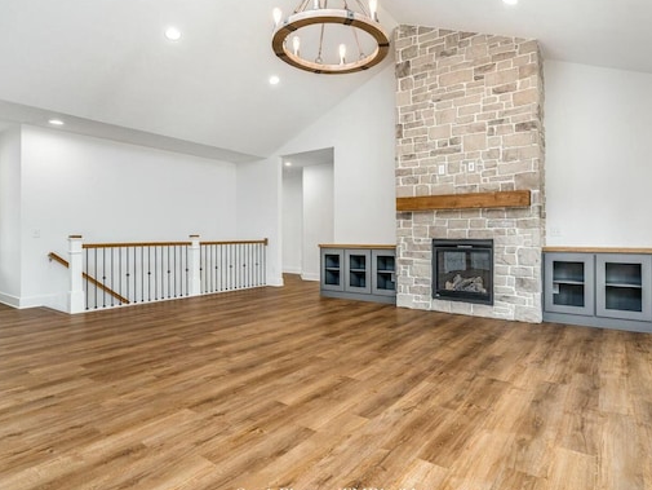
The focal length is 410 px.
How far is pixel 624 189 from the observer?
4.65m

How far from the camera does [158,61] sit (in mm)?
5338

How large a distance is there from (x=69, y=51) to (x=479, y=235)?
532cm

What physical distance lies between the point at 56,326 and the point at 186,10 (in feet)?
13.2

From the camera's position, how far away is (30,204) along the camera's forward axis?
254 inches

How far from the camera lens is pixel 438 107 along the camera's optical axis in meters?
5.48

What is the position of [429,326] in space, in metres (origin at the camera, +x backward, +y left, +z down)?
(-4.68, -1.22, 0.95)

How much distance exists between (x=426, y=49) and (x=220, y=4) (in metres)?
2.78

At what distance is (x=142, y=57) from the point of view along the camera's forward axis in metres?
5.20

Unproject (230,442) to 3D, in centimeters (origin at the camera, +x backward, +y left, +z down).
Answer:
(-220, 49, 104)

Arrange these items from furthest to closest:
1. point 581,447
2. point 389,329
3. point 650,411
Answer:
point 389,329, point 650,411, point 581,447

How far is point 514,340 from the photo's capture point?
401cm

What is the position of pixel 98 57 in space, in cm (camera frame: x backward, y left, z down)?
(-499, 266, -222)

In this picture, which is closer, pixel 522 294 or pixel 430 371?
pixel 430 371

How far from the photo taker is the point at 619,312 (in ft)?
14.2

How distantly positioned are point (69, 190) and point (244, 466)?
646cm

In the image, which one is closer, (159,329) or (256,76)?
(159,329)

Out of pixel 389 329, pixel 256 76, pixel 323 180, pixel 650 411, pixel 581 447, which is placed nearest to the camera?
pixel 581 447

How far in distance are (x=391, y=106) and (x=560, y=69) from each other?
103 inches

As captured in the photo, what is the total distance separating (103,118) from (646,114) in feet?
23.3

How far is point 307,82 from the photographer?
6635 millimetres

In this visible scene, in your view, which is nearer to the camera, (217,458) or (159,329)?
(217,458)

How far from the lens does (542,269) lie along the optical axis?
482cm
